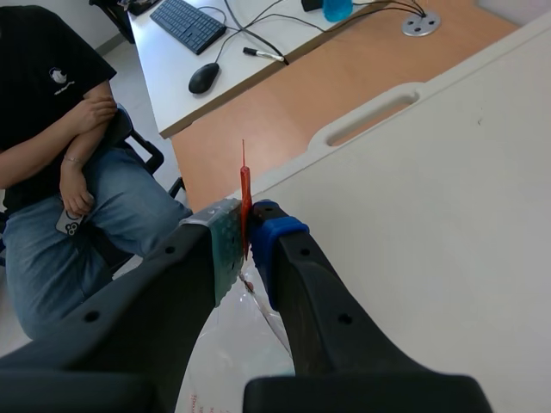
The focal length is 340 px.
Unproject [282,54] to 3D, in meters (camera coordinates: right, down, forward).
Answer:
(0.005, -0.354, 0.791)

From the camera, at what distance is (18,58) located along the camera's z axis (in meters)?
0.896

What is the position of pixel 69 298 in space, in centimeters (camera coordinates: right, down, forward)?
(-63.6, 28.2, 100.3)

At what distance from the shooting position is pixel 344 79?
2.269ft

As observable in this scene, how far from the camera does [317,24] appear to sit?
799mm

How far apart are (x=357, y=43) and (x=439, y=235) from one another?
0.604 m

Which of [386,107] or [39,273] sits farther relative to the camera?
[39,273]

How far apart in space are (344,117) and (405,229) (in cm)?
15.0

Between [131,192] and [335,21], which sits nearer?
[335,21]

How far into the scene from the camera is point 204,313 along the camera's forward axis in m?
0.101

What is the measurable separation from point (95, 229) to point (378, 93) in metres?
0.947

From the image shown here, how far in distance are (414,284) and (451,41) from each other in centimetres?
58.2

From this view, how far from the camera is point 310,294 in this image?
7.2 cm

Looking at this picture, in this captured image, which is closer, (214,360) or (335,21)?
(214,360)

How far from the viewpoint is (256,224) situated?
11.8 cm

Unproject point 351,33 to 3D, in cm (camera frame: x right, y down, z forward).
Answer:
(16.0, -38.7, 75.5)

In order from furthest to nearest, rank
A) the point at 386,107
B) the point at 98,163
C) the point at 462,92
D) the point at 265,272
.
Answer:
the point at 98,163 > the point at 386,107 > the point at 462,92 > the point at 265,272

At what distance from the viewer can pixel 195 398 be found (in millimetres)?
267

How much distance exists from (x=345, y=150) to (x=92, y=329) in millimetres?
297

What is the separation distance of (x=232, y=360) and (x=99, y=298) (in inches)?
9.03

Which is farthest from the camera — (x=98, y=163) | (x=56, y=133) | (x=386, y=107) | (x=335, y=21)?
(x=98, y=163)

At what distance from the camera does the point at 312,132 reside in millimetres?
654

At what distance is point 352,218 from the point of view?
294 mm
